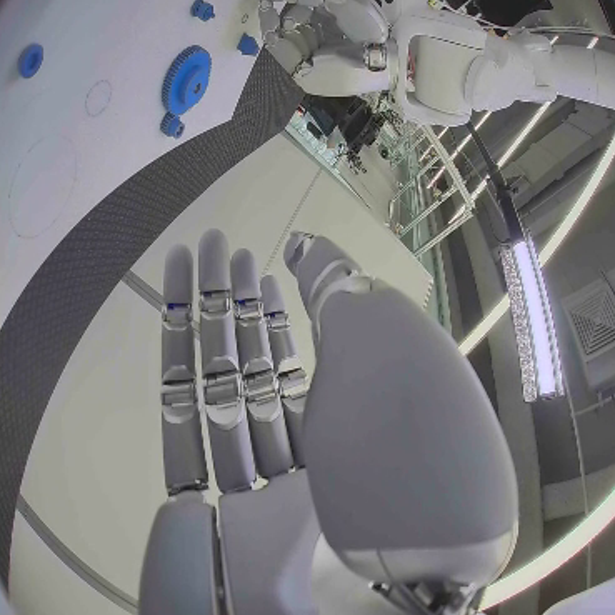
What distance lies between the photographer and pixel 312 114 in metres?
1.723

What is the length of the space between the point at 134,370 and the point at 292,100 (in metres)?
0.946

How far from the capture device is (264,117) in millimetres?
467

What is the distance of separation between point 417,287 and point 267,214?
4.040 feet

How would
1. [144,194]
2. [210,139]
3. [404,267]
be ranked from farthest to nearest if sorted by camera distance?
[404,267] → [210,139] → [144,194]

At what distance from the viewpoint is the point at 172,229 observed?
3.259ft

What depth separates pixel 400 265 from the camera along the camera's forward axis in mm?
1623

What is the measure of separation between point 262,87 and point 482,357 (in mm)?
2732

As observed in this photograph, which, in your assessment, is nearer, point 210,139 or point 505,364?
point 210,139

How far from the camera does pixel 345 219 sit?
4.731 ft

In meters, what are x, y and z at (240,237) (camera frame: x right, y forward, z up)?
(-0.375, 1.233, 0.315)

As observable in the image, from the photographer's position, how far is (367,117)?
1.764 metres

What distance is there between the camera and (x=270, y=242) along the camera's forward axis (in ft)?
4.316

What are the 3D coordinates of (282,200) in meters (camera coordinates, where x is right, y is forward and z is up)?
(-0.155, 1.311, 0.510)

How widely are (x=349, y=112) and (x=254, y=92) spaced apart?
1.777 m

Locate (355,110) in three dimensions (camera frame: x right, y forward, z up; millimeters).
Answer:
(382, 1701, 1394)

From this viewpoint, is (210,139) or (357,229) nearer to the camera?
(210,139)

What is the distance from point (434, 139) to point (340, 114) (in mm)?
857

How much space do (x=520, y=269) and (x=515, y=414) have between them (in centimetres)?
190.4

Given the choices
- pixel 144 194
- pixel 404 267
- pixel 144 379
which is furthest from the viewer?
pixel 404 267

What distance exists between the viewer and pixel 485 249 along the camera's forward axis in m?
2.316

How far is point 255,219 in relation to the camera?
126.4 cm

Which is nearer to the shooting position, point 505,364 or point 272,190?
point 272,190
